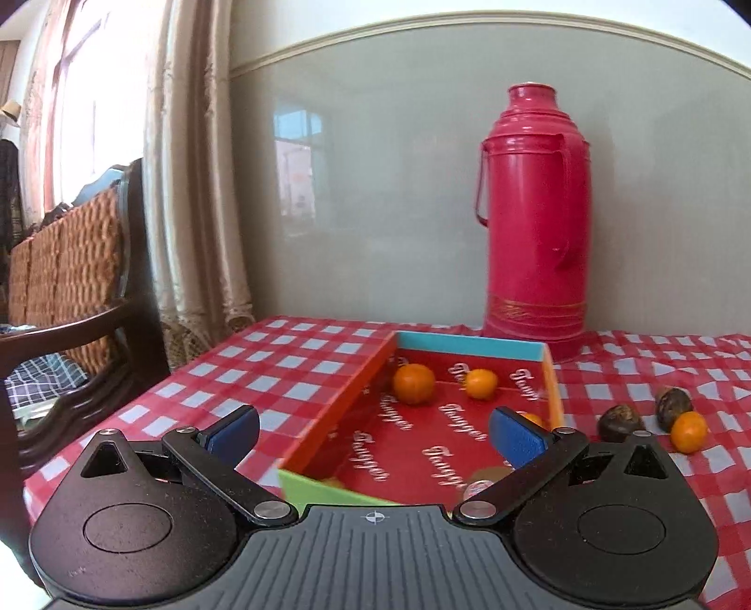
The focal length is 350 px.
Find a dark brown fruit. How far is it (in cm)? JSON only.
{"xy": [619, 420], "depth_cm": 24.3}
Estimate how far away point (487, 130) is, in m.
0.47
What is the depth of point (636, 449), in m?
0.07
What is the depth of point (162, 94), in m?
0.47
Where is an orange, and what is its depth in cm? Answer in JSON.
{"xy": [413, 382], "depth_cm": 32.9}
